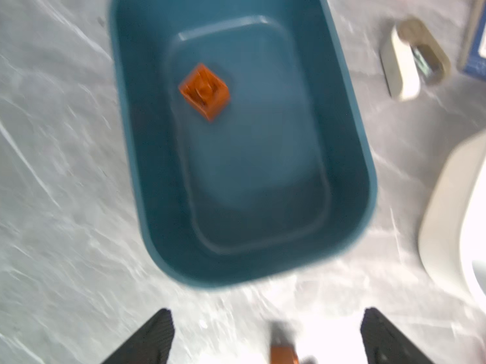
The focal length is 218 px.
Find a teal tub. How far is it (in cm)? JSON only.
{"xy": [360, 189], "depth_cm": 16.1}
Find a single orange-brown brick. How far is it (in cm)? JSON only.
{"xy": [203, 91], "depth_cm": 20.7}
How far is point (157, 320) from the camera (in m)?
0.083
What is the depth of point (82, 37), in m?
0.235
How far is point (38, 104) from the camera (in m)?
0.226
